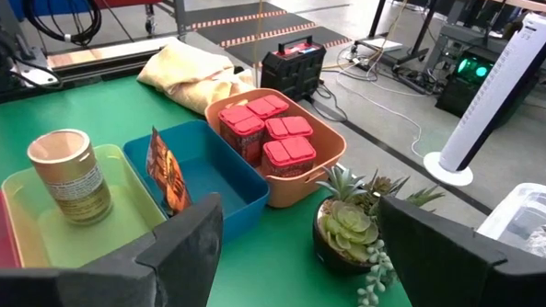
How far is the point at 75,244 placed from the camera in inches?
14.27

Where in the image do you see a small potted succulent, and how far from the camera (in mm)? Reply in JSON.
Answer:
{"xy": [351, 229], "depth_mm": 329}

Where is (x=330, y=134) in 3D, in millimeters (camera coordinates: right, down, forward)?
(87, -28, 458)

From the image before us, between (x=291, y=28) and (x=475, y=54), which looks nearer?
(x=475, y=54)

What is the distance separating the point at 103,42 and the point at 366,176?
249.0cm

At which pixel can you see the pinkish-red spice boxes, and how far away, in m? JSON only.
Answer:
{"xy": [271, 127], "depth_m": 0.437}

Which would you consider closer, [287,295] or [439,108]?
[287,295]

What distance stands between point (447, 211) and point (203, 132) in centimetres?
154.6

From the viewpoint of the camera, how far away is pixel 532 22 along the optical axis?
1.248 m

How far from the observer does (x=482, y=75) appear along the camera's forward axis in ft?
7.159

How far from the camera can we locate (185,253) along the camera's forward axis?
0.073 meters

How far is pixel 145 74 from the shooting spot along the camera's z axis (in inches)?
24.86

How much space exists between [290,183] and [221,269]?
133 mm

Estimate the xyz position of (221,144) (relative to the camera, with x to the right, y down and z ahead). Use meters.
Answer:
(-0.075, -0.013, 0.441)

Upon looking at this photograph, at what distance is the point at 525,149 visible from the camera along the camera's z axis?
2.111m

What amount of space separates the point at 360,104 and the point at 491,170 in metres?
0.986

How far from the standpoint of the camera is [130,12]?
3220mm

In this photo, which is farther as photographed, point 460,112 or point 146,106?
point 460,112

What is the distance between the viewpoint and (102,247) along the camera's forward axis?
0.362m
